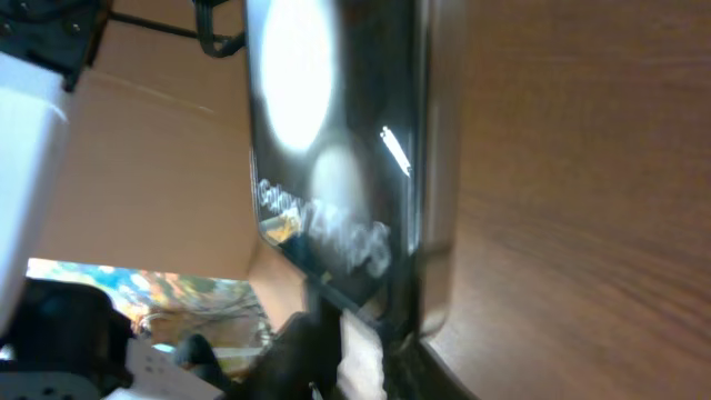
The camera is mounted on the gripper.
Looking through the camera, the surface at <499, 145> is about 39 centimetres away.
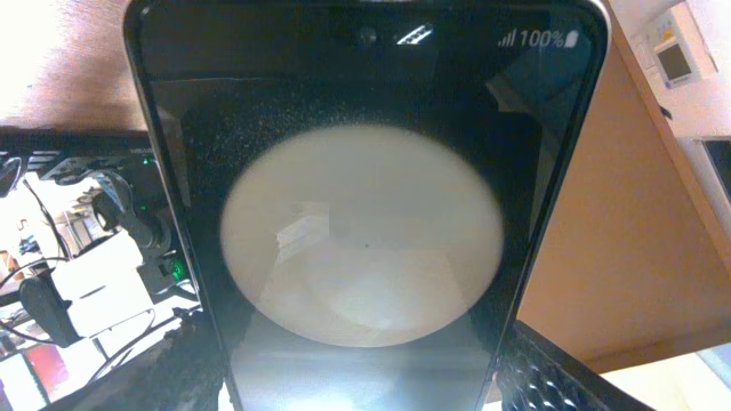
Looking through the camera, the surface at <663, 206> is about 78 centimetres away.
